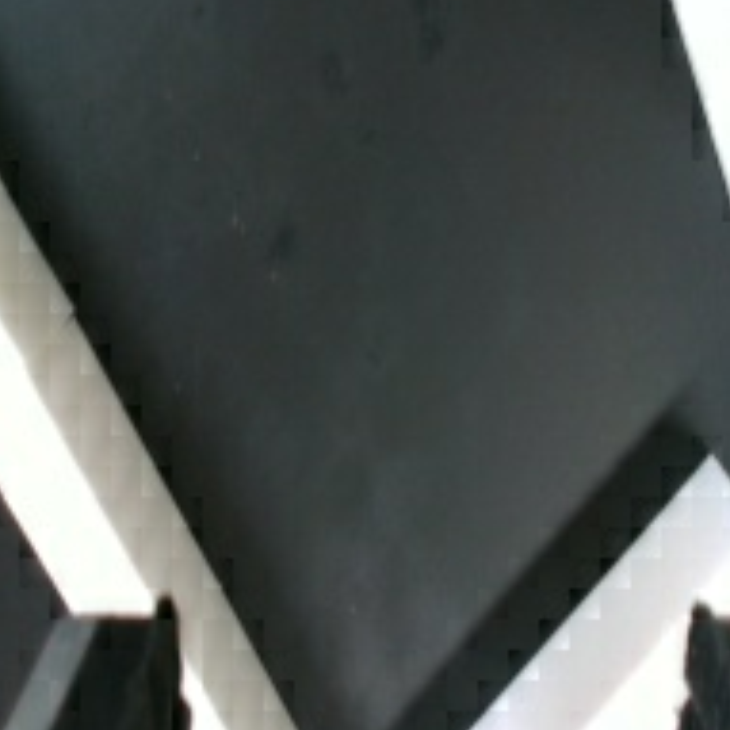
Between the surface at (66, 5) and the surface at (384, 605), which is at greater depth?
The surface at (384, 605)
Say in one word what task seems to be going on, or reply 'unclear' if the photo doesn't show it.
Unclear
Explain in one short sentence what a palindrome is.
A palindrome is a word or phrase that reads the same forwards and backwards.
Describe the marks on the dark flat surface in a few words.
Faint smudges and small pale specks
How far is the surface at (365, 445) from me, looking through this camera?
20.4 cm
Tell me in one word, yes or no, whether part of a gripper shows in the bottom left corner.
Yes
